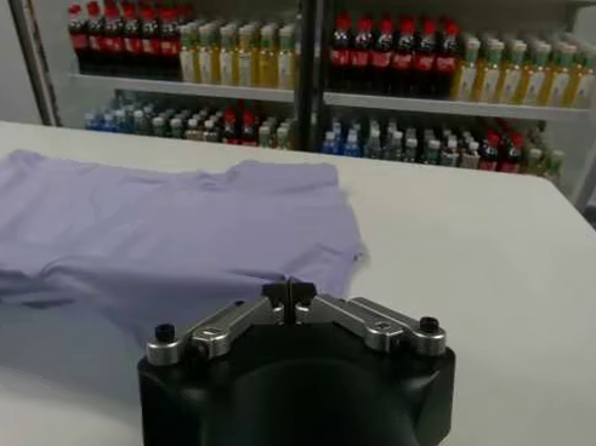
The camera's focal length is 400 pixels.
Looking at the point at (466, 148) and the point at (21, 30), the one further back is the point at (21, 30).
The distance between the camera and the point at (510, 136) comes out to 145 centimetres.
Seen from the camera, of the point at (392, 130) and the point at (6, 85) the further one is the point at (6, 85).
